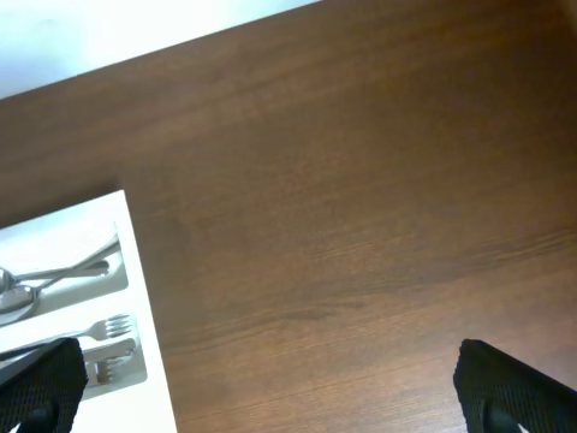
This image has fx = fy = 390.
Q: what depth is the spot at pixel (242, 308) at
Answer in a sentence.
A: In camera coordinates, the spot at pixel (242, 308) has a depth of 46.2cm.
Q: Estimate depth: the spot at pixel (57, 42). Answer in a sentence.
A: The spot at pixel (57, 42) lies at roughly 49.1cm from the camera.
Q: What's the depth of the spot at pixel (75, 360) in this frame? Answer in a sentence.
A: From the viewpoint of this photo, the spot at pixel (75, 360) is 8.9cm away.
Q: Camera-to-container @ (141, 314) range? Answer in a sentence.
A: Seen from the camera, the container @ (141, 314) lies at a depth of 41.5cm.
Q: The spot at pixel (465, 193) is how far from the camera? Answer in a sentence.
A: The estimated depth of the spot at pixel (465, 193) from the camera is 48.5cm.
